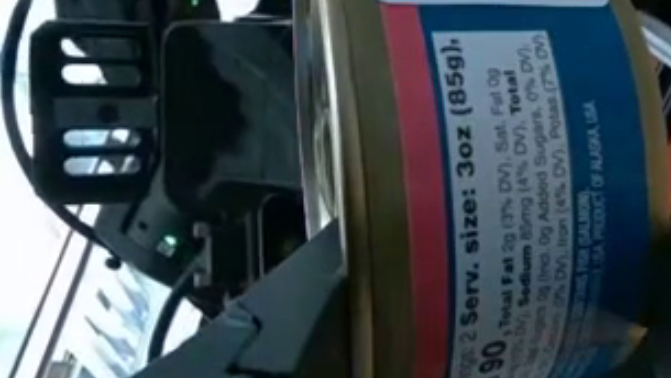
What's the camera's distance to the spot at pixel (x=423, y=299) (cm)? Roughly 8.8cm.
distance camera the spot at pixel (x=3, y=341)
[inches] The spot at pixel (x=3, y=341) sits about 103.2in away.
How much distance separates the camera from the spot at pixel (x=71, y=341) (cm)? Around 285.6cm.
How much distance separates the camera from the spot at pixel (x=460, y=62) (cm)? I'd estimate 8.7cm.
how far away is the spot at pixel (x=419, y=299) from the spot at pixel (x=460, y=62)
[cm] I get 3.0cm.
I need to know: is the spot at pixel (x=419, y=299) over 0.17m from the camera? no
